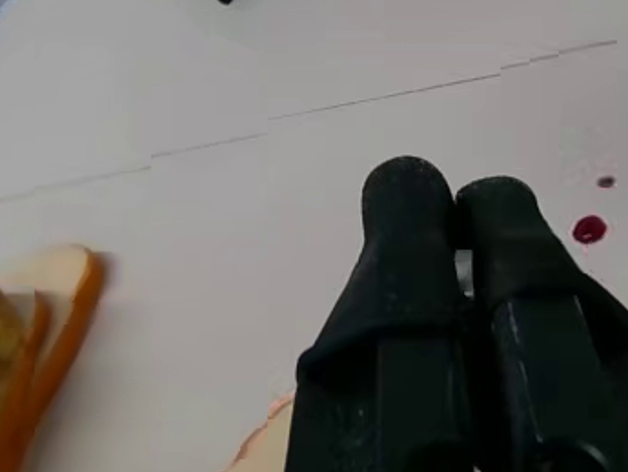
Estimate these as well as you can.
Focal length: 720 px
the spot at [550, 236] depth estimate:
81 mm.
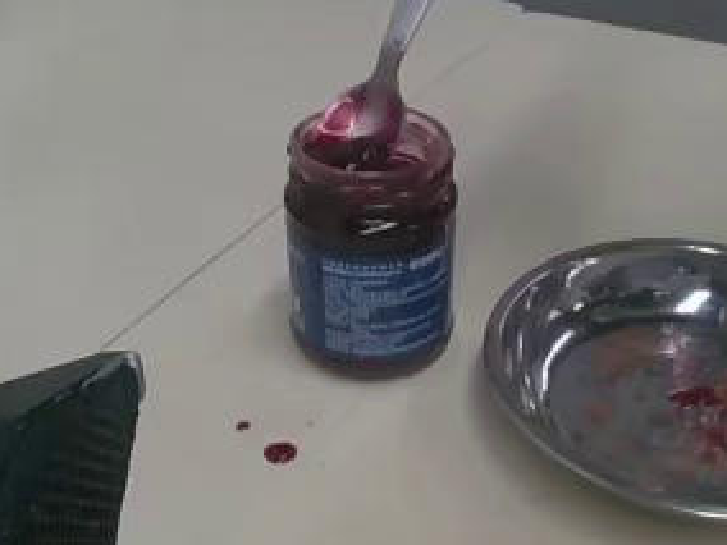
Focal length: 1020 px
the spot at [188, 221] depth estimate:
443 mm.
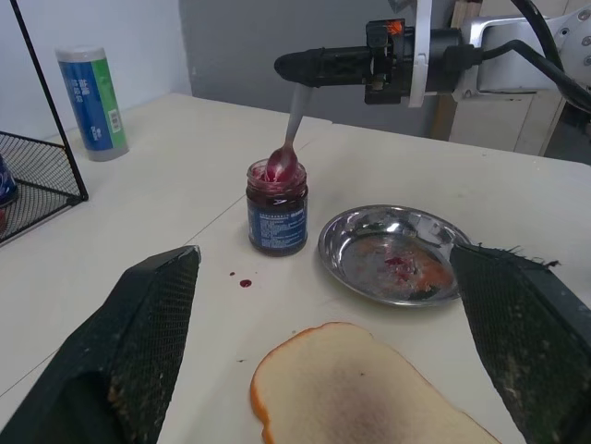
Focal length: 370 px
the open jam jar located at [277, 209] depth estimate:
322 mm.
